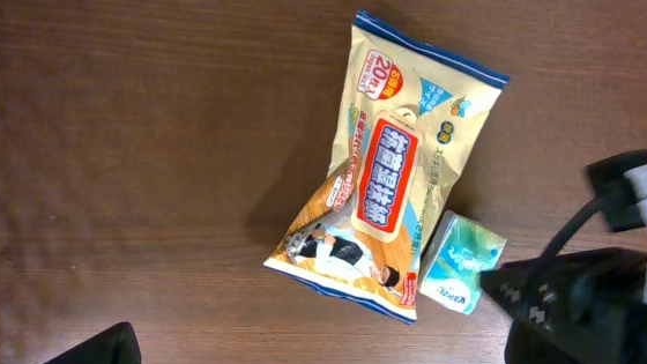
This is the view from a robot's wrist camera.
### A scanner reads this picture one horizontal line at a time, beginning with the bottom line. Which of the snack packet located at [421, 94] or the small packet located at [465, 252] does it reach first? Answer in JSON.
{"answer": "the small packet"}

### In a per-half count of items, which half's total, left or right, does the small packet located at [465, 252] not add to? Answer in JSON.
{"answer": "left"}

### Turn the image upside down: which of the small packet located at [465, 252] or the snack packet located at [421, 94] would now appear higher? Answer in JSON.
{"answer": "the small packet"}

